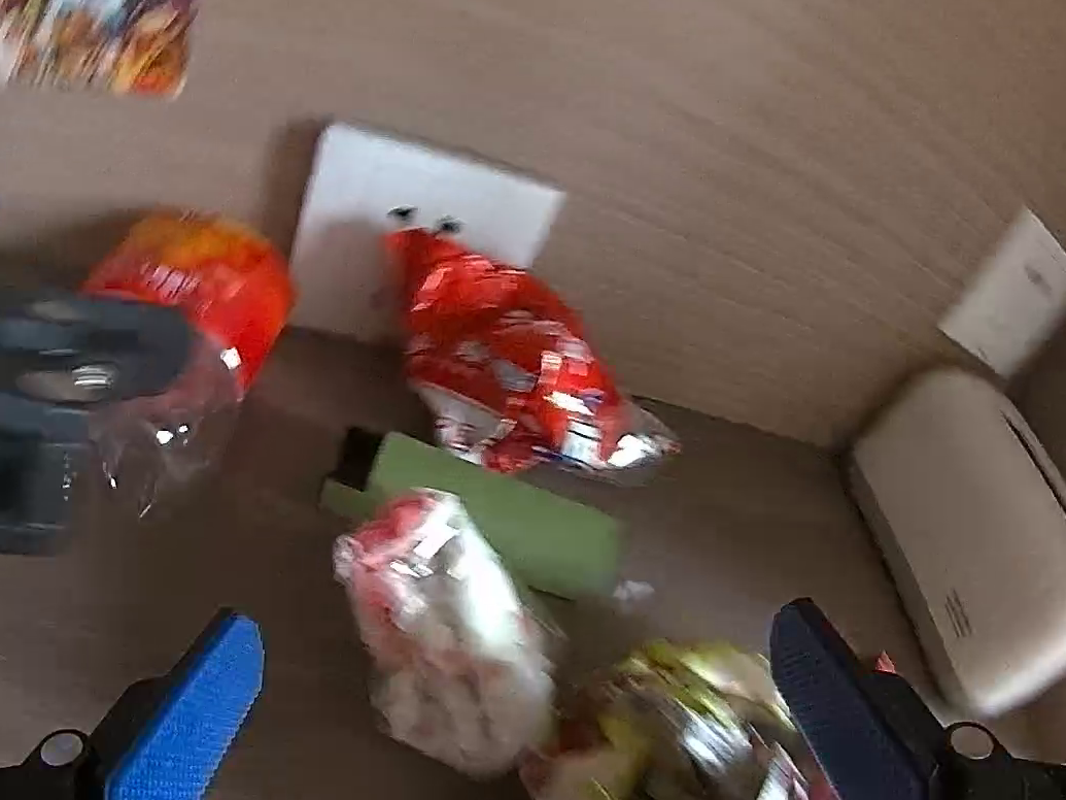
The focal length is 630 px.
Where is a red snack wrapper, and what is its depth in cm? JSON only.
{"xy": [508, 372], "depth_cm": 18.6}
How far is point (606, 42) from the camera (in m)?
0.172
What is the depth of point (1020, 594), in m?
0.202
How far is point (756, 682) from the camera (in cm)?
13.1
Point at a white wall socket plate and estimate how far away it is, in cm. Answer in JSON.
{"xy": [353, 197], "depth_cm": 19.6}
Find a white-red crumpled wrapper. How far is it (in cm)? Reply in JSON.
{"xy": [446, 620], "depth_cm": 12.8}
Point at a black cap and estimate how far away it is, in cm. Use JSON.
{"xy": [357, 456], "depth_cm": 17.9}
